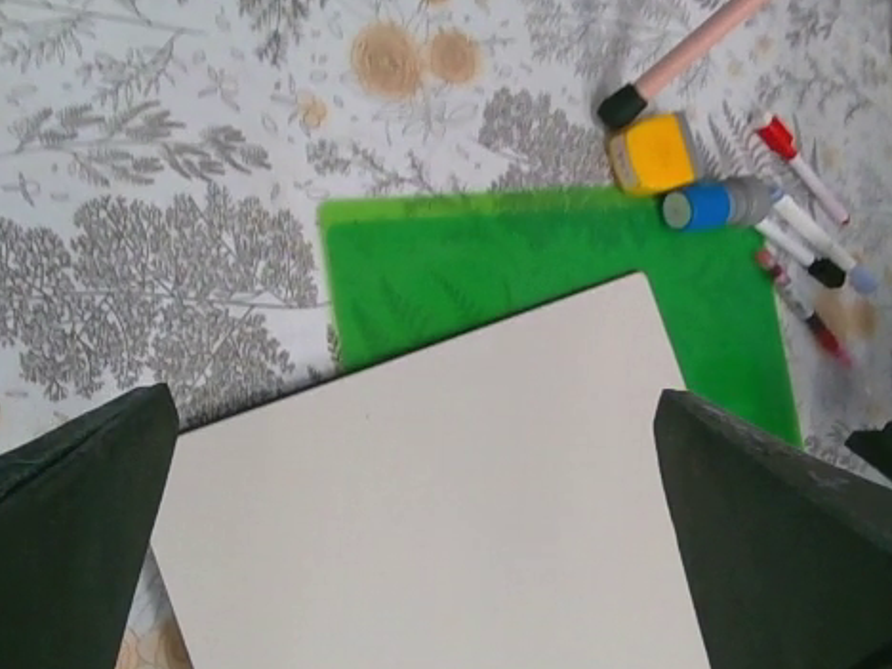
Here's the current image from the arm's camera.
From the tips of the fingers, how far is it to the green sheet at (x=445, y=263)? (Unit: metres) 0.273
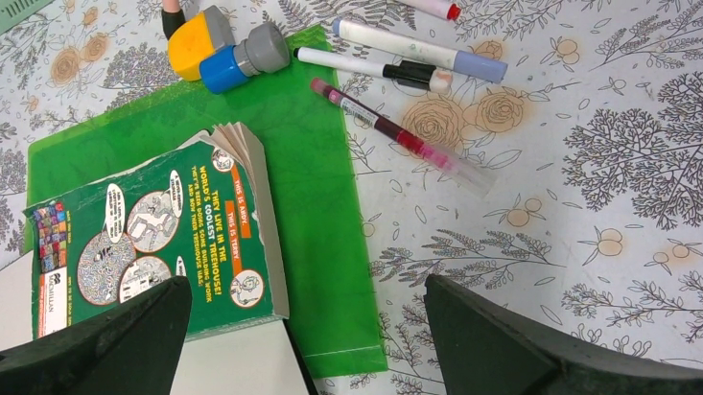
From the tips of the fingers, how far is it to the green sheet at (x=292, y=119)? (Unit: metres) 0.188
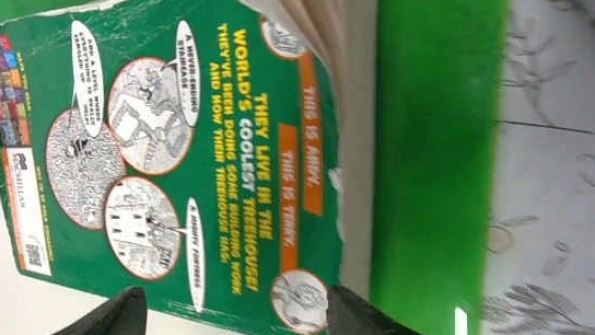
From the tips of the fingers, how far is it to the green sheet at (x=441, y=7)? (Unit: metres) 0.111
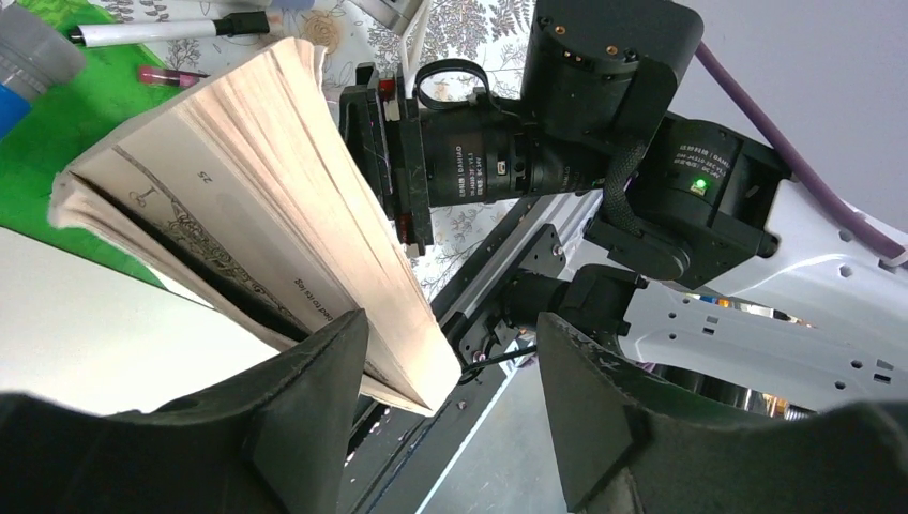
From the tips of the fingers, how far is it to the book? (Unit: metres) 0.077
